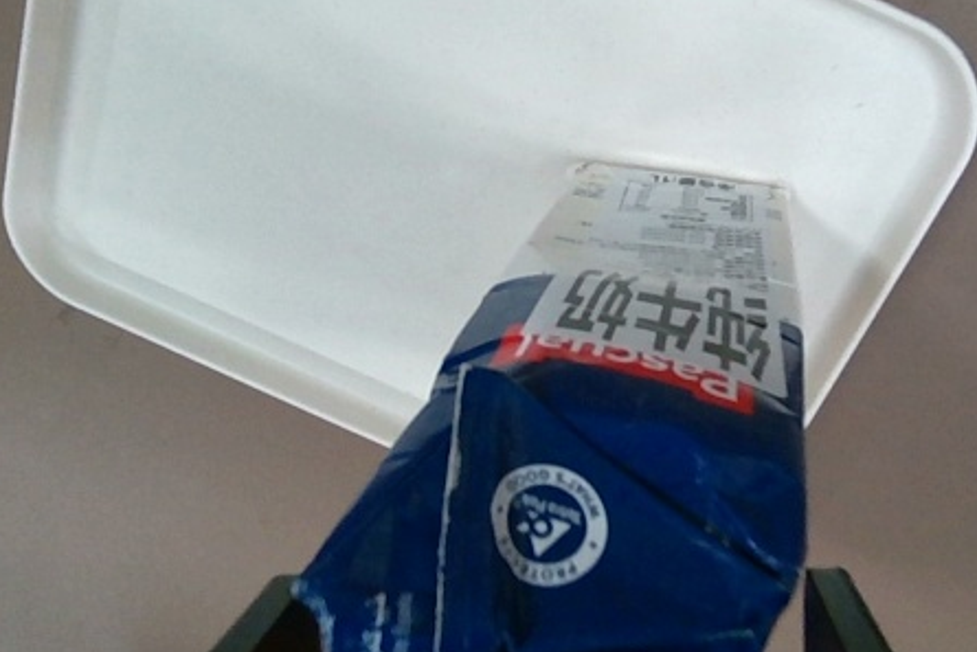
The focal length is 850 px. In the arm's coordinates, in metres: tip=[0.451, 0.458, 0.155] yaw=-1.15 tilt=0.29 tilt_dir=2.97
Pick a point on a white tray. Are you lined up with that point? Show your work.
White tray: pixel (288, 143)
Where the gripper would land: (652, 296)
Offset right in the picture ≈ -0.130 m
Offset up in the picture ≈ 0.054 m
Picture right, in the arm's axes = (cos(yaw), sin(yaw)) = (cos(-1.15), sin(-1.15)) = (0.408, -0.913)
Picture up, in the arm's axes = (-sin(yaw), cos(yaw)) = (0.913, 0.408)
Move = offset right × picture right + offset up × picture up = -0.130 × (0.408, -0.913) + 0.054 × (0.913, 0.408) = (-0.004, 0.141) m
New position = tip + move = (0.451, 0.458) + (-0.004, 0.141) = (0.447, 0.599) m
Length of the move = √((-0.004)² + 0.141²) = 0.141 m
Lined up (within 0.02 m)? 0.141 ≥ 0.02, so no
